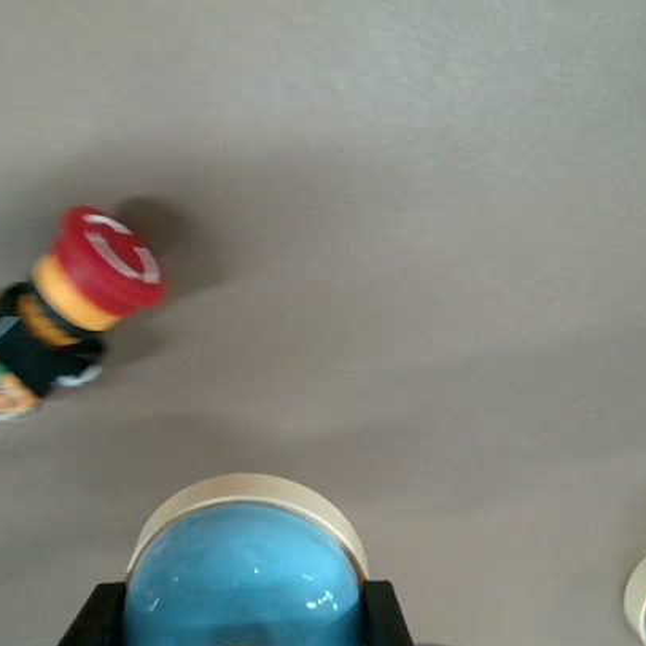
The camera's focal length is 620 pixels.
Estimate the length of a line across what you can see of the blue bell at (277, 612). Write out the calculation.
Physical size ≈ 5.5 cm
Endpoints: (124, 612), (361, 612)
Apparent size = 361 − 124 = 237 px
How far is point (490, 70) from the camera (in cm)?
18.8
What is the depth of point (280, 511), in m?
0.148
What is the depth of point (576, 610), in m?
0.265
